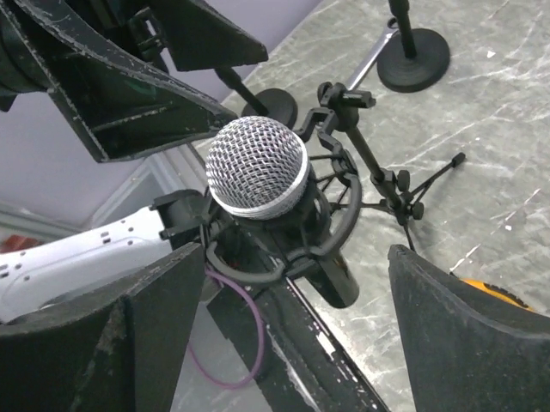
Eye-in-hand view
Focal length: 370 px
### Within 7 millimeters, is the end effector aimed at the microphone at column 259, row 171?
No

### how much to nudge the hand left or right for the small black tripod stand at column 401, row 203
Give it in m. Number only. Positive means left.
-0.115

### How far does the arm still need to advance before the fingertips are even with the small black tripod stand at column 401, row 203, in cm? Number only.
20.3

